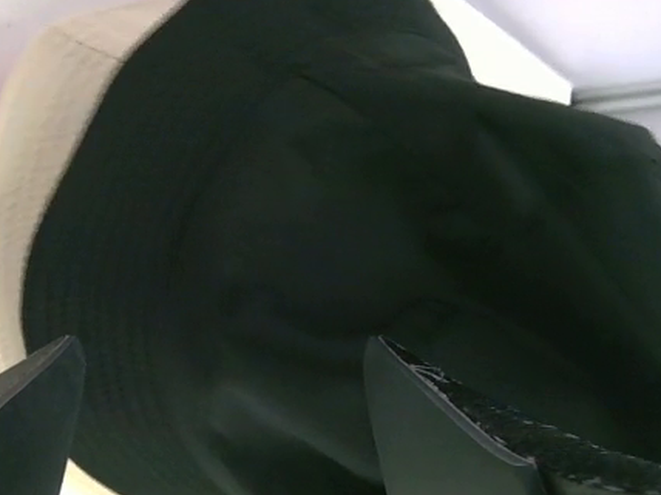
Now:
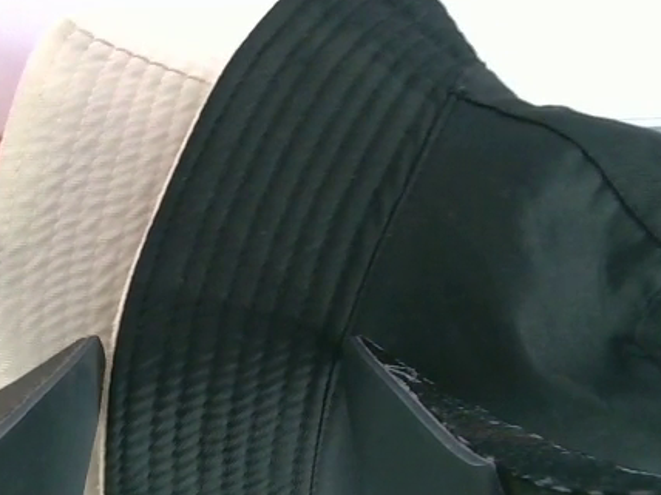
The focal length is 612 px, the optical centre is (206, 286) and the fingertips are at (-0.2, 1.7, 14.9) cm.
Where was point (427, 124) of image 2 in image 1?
[249, 102]
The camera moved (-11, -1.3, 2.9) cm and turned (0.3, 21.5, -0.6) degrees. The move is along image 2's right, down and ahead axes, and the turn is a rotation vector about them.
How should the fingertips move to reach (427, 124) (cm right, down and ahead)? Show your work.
Same point in image 1: (249, 102)
Lens distortion: small
With the camera's turn undone = (249, 102) rotated by (-0.3, -21.5, 0.6) degrees = (15, 97)
Parallax in x = 15 − 427 = -412 px
Pixels from centre = 15 − 206 = -191 px
Depth = (focal length × move right − pixels from centre × move ahead) / parallax = (612 × (-11) − (-191) × 2.9) / (-412) = (-6732 − (-553.9)) / (-412) = -6178.1 / (-412) = 15.0 cm
Right of the camera ≈ 5.5 cm
Down from the camera ≈ -4.1 cm
From the fingertips = (right, down, depth) − fingertips = (5.5, -4.1, 15.0) − (-0.2, 1.7, 14.9) = (5.7, -5.8, 0.1) cm
Between the fingers? no
